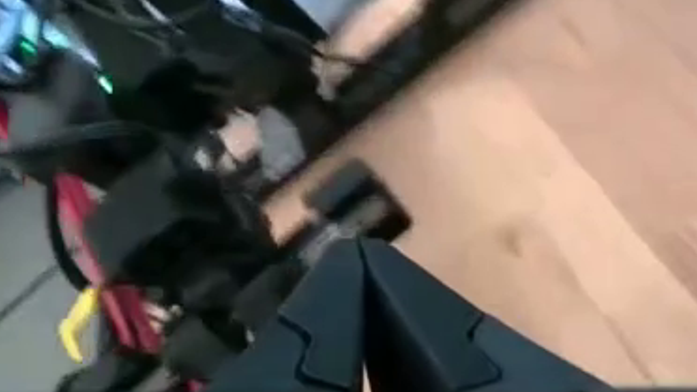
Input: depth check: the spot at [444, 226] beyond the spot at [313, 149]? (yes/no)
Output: No.
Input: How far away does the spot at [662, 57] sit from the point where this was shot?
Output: Approximately 46.0 centimeters.
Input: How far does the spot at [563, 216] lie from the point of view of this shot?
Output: Approximately 44.6 centimeters.
